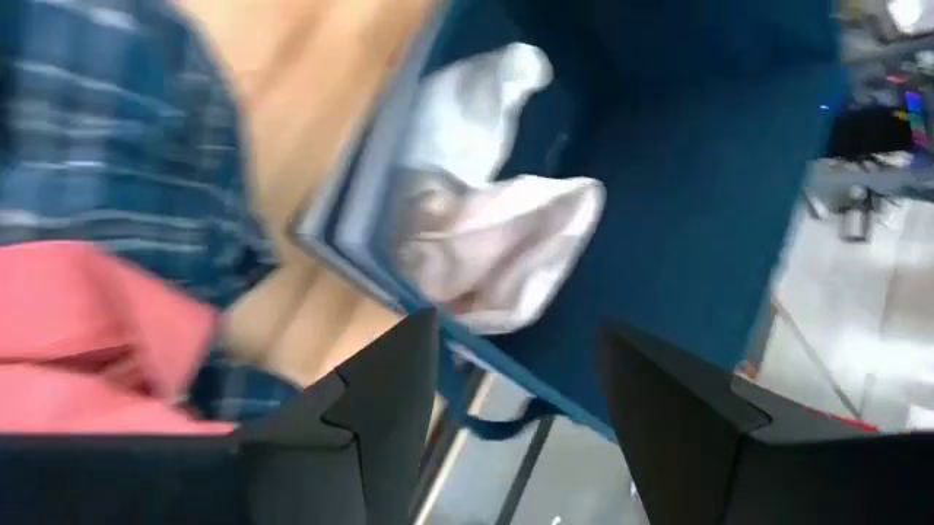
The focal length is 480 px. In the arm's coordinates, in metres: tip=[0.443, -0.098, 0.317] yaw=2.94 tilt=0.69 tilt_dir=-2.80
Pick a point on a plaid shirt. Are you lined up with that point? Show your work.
Plaid shirt: pixel (121, 153)
Where the gripper would land, going straight down: (257, 281)
Gap right in the image ≈ -0.076 m
Gap up in the image ≈ 0.062 m
Image right, in the arm's axes = (cos(yaw), sin(yaw)) = (cos(2.94), sin(2.94)) = (-0.980, 0.200)
Image up, in the arm's axes = (-sin(yaw), cos(yaw)) = (-0.200, -0.980)
Move = gap right * image right + gap up * image up = -0.076 * (-0.980, 0.200) + 0.062 * (-0.200, -0.980) = (0.062, -0.076) m
New position = tip + move = (0.443, -0.098) + (0.062, -0.076) = (0.505, -0.174) m
Length of the move = sqrt(0.062^2 + (-0.076)^2) = 0.098 m
Lined up (within 0.02 m)? 0.098 >= 0.02, so no
